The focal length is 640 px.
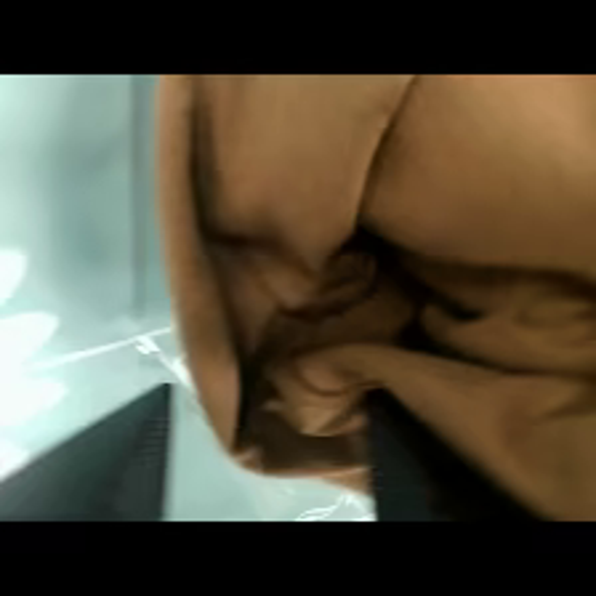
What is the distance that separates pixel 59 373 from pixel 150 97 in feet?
0.251

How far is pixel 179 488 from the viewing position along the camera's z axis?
22.1 cm

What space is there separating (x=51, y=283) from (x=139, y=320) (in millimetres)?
29

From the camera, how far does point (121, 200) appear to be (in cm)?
16.1

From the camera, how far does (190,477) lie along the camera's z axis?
0.222m

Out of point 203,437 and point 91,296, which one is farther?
point 203,437

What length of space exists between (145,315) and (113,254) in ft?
0.073

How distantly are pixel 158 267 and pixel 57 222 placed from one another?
0.103ft

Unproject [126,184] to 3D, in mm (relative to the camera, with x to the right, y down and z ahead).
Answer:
(-38, -31, 160)

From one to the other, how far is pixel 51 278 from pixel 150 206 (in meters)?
0.031

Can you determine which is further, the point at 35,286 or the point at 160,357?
the point at 160,357

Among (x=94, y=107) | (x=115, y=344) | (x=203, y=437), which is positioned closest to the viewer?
(x=94, y=107)

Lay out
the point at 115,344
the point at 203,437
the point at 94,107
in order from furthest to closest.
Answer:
the point at 203,437 > the point at 115,344 > the point at 94,107

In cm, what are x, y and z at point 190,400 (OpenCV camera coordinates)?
(-2.8, 3.0, 20.5)

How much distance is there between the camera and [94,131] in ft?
0.491

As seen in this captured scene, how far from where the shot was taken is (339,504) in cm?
29.0

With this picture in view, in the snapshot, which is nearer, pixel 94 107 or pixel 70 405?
pixel 94 107

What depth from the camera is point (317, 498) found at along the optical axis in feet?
0.908

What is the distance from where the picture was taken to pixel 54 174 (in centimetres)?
14.8

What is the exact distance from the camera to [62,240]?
0.156 metres

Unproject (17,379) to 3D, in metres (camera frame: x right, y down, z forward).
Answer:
(-0.067, 0.018, 0.166)

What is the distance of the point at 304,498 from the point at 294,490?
0.034ft

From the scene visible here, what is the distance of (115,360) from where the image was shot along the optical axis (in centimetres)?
18.2
